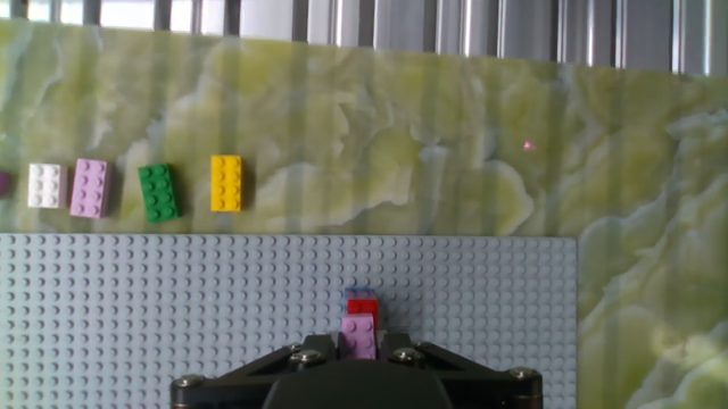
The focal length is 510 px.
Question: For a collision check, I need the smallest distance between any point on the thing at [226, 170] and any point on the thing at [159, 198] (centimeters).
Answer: 1.8

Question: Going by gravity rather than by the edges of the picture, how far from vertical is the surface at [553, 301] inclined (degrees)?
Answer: 89

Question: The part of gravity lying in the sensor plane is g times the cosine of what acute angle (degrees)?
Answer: 85

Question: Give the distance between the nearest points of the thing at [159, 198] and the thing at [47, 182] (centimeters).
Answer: 4.1

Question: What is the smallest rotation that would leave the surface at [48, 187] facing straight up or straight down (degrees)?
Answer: 1

